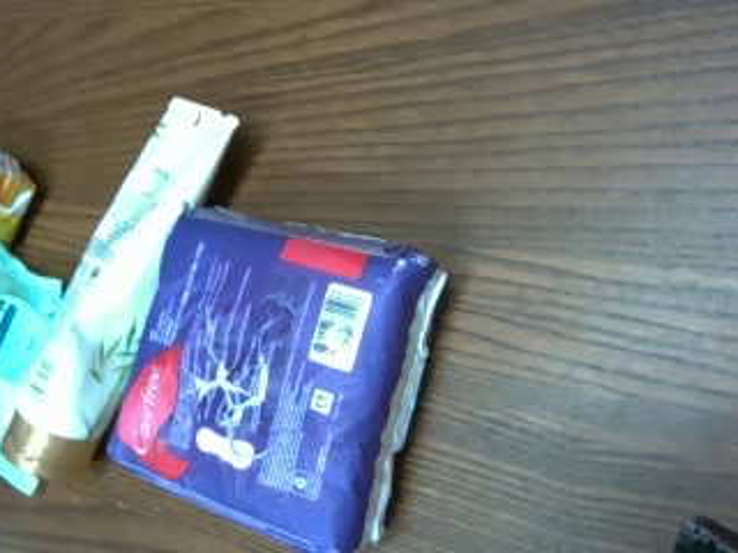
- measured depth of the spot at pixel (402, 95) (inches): 14.3
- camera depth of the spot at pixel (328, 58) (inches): 15.1
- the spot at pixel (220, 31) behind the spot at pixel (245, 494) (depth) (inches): 4.2
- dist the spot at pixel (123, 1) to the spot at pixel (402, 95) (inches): 7.9
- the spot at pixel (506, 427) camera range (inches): 12.8
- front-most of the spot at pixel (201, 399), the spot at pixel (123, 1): spot at pixel (201, 399)
